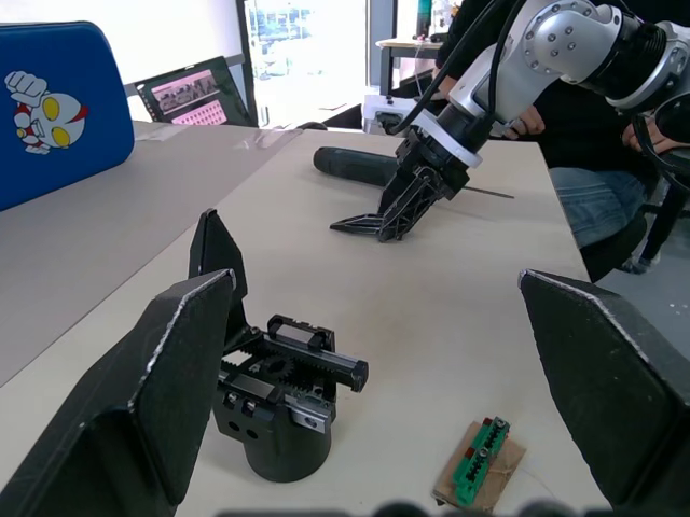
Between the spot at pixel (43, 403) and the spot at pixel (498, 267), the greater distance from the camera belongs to the spot at pixel (498, 267).
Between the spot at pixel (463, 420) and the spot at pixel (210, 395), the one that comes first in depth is the spot at pixel (210, 395).
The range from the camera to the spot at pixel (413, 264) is three hundred eighty millimetres.
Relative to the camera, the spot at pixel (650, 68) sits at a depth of three hundred four millimetres.
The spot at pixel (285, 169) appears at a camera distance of five hundred ninety-three millimetres.
